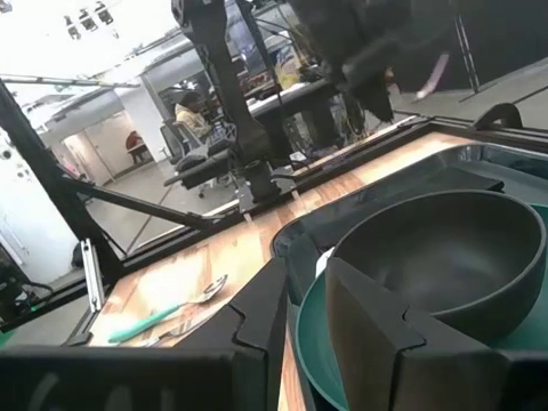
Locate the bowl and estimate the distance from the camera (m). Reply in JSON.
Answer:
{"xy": [440, 257], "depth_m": 0.329}

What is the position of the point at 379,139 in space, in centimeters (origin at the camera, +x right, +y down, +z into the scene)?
(23.2, -14.5, 82.7)

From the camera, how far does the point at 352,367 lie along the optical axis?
8.3cm

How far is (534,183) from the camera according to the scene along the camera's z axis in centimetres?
44.5

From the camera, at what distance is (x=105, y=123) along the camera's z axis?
12.944ft

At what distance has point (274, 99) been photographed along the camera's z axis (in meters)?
1.338

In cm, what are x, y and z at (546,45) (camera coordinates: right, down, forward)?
(261.6, -154.2, 359.6)

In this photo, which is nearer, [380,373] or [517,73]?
[380,373]

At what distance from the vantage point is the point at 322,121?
1.553 m

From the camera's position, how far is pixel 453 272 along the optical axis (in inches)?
12.64

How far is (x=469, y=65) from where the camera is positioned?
11.735 feet

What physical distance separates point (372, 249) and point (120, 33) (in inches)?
173.81

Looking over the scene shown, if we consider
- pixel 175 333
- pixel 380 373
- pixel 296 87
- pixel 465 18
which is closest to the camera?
pixel 380 373

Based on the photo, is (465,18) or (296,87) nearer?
(296,87)

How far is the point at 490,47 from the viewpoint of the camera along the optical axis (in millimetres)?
3528

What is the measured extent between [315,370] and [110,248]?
1.956 feet

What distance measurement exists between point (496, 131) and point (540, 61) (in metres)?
3.979

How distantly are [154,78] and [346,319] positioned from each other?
438.4cm
